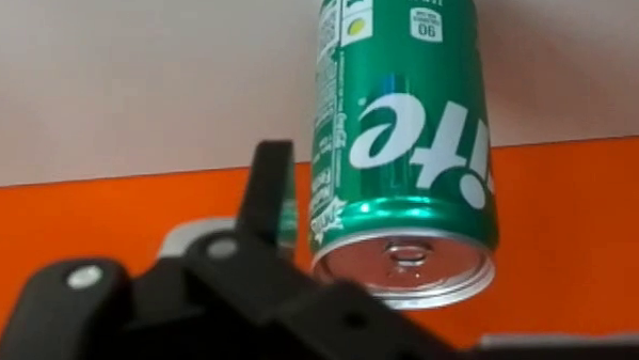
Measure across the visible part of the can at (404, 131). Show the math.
Actual span ≈ 5.2 cm
Opposite edges: (314, 131), (488, 131)
Span in the image = 488 − 314 = 174 px
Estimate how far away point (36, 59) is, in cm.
30.8
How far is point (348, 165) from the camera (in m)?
0.218
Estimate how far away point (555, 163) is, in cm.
34.6
